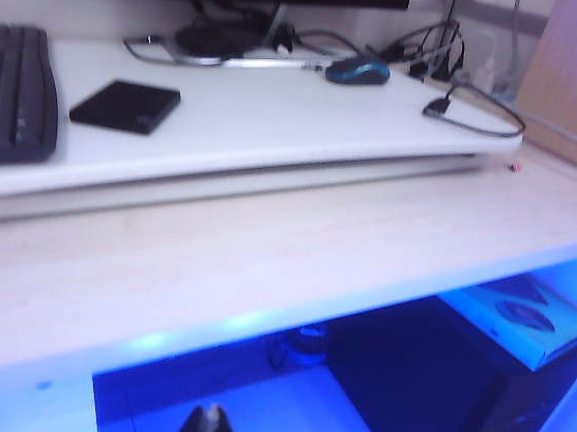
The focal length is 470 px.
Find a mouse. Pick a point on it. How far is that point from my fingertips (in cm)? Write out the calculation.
Where the fingertips would meet: pixel (208, 415), depth ~ 9.5 cm
Mouse: pixel (362, 69), depth ~ 68.4 cm
Forward = object depth - fingertip depth = 68.4 - 9.5 = 58.9 cm
Right of the fingertips ~ 16.5 cm
Down from the fingertips ~ -26.6 cm
Straight-line distance = sqrt(forward**2 + right**2 + down**2) = sqrt(58.9**2 + 16.5**2 + (-26.6)**2) = 66.7 cm
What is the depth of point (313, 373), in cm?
124.2
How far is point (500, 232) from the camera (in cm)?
49.9
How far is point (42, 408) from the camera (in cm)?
50.3
